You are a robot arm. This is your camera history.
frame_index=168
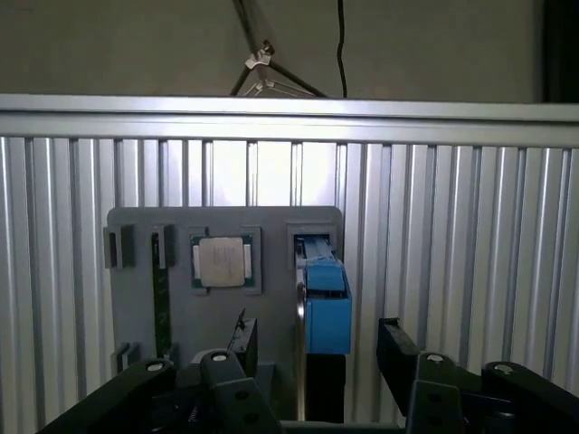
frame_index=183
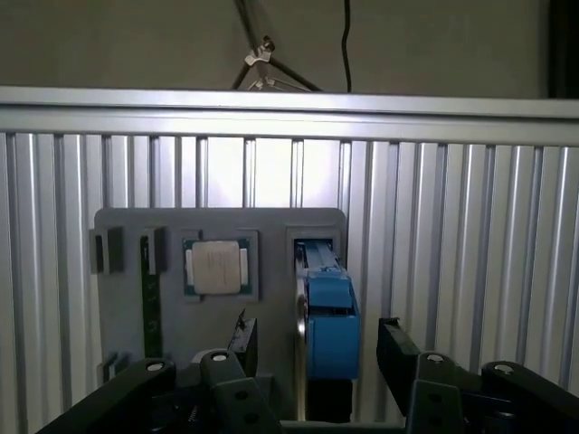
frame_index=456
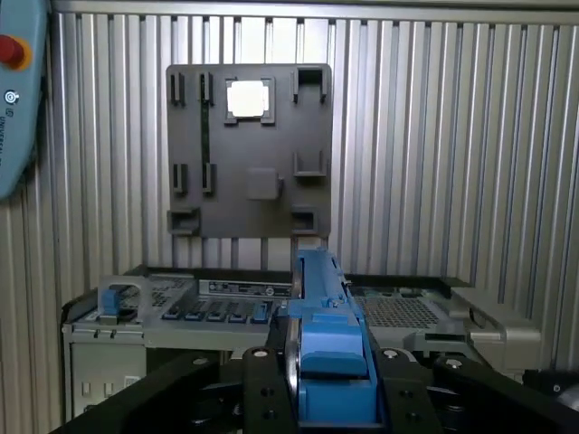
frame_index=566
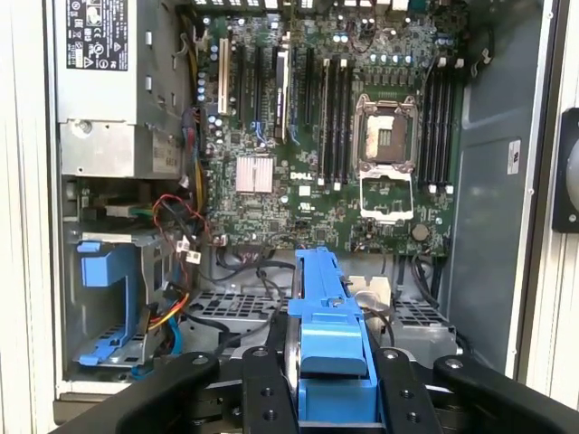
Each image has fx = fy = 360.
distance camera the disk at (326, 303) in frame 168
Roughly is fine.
about 17 cm
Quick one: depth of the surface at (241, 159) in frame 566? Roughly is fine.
about 44 cm
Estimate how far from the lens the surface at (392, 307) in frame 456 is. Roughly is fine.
about 38 cm
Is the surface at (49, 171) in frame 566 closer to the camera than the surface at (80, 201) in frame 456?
yep
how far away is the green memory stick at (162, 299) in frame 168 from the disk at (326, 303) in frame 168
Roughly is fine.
about 19 cm
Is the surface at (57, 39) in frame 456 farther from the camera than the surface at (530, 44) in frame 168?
nope
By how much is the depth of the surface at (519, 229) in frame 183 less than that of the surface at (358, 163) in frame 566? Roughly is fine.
14 cm
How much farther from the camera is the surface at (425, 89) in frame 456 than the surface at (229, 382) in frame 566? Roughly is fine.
35 cm
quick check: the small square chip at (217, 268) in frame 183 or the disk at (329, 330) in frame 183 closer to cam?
the disk
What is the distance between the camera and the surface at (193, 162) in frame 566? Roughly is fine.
about 38 cm
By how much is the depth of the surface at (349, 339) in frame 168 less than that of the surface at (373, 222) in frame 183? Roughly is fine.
13 cm
